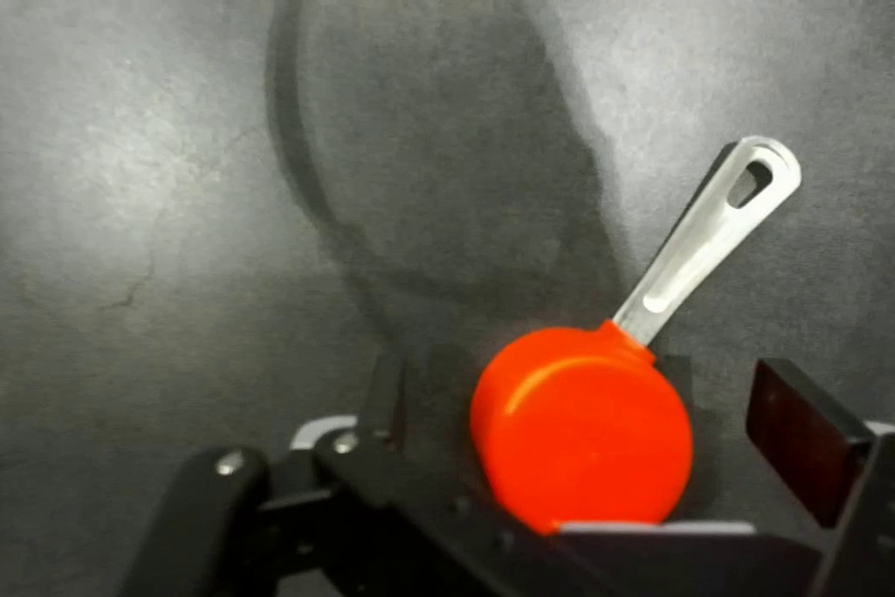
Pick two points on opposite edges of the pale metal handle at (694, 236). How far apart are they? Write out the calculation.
Actual size ~ 6.9 cm
Edges: (613, 322), (783, 145)
Size in pixels = sqrt((783 - 613)**2 + (322 - 145)**2) = 245 px
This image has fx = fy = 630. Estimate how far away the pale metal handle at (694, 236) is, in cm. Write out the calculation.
Distance = focal length * actual size / size in pixels = 630 * 6.9 / 245 = 17.7 cm
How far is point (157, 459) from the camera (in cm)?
18.3
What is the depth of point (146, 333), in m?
0.18
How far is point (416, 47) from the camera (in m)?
0.17
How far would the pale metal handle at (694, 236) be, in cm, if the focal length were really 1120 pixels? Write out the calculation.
Distance = focal length * actual size / size in pixels = 1120 * 6.9 / 245 = 31.5 cm
